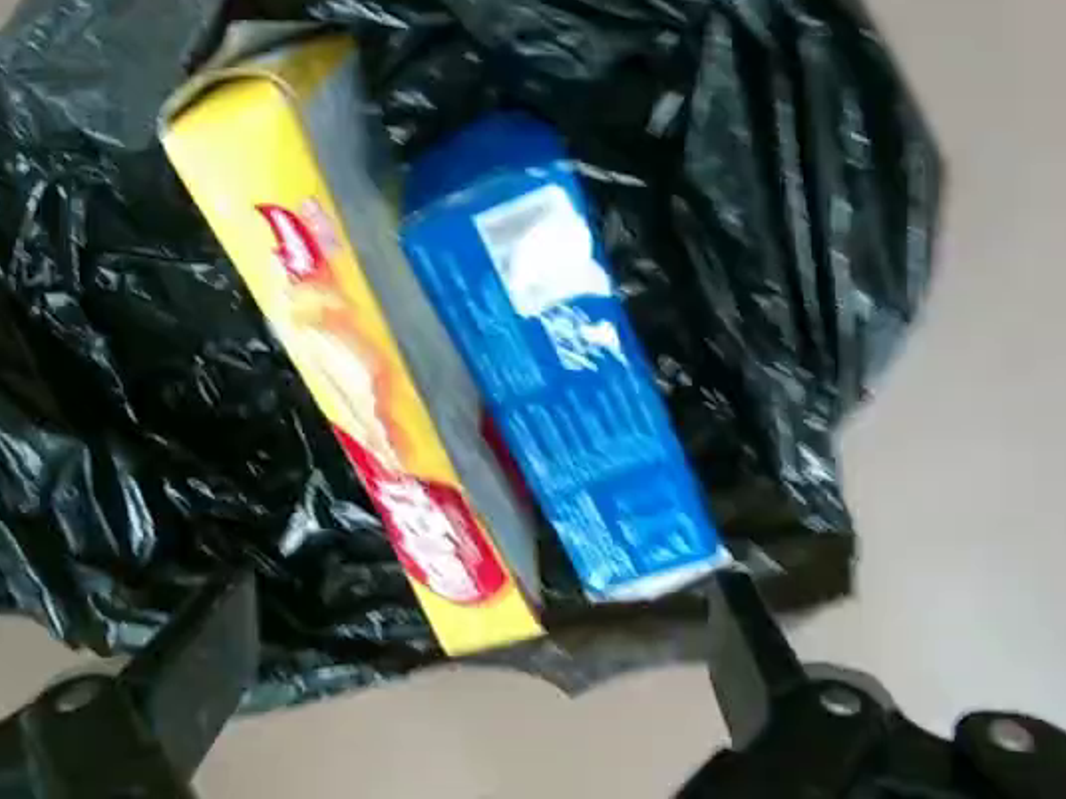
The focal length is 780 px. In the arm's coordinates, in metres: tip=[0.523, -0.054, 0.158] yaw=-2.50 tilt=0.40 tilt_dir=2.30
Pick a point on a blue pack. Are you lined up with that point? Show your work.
Blue pack: at (500, 247)
Spot straight below the gripper: (494, 342)
Gap right in the picture ≈ 0.003 m
Gap up in the picture ≈ 0.032 m
Picture right, in the arm's axes = (cos(yaw), sin(yaw)) = (cos(-2.50), sin(-2.50)) = (-0.801, -0.598)
Picture up, in the arm's axes = (-sin(yaw), cos(yaw)) = (0.598, -0.801)
Move = gap right × picture right + gap up × picture up = 0.003 × (-0.801, -0.598) + 0.032 × (0.598, -0.801) = (0.017, -0.027) m
Goal = tip + move = (0.523, -0.054) + (0.017, -0.027) = (0.540, -0.081) m
Length of the move = √(0.017² + (-0.027)²) = 0.032 m
Lined up (within 0.02 m)? 0.032 ≥ 0.02, so no
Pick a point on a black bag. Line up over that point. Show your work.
Black bag: at (130, 442)
Spot straight below the gripper: (494, 342)
Gap right in the picture ≈ -0.153 m
Gap up in the picture ≈ -0.073 m
Picture right, in the arm's axes = (cos(yaw), sin(yaw)) = (cos(-2.50), sin(-2.50)) = (-0.801, -0.598)
Picture up, in the arm's axes = (-sin(yaw), cos(yaw)) = (0.598, -0.801)
Move = gap right × picture right + gap up × picture up = -0.153 × (-0.801, -0.598) + (-0.073) × (0.598, -0.801) = (0.079, 0.150) m
Goal = tip + move = (0.523, -0.054) + (0.079, 0.150) = (0.602, 0.096) m
Length of the move = √(0.079² + 0.150²) = 0.170 m
Lined up already (within 0.02 m)? 0.170 ≥ 0.02, so no
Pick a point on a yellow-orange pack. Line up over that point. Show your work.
Yellow-orange pack: at (279, 158)
Spot straight below the gripper: (494, 342)
Gap right in the picture ≈ -0.048 m
Gap up in the picture ≈ 0.068 m
Picture right, in the arm's axes = (cos(yaw), sin(yaw)) = (cos(-2.50), sin(-2.50)) = (-0.801, -0.598)
Picture up, in the arm's axes = (-sin(yaw), cos(yaw)) = (0.598, -0.801)
Move = gap right × picture right + gap up × picture up = -0.048 × (-0.801, -0.598) + 0.068 × (0.598, -0.801) = (0.079, -0.026) m
Goal = tip + move = (0.523, -0.054) + (0.079, -0.026) = (0.602, -0.080) m
Length of the move = √(0.079² + (-0.026)²) = 0.083 m
Lined up already (within 0.02 m)? 0.083 ≥ 0.02, so no
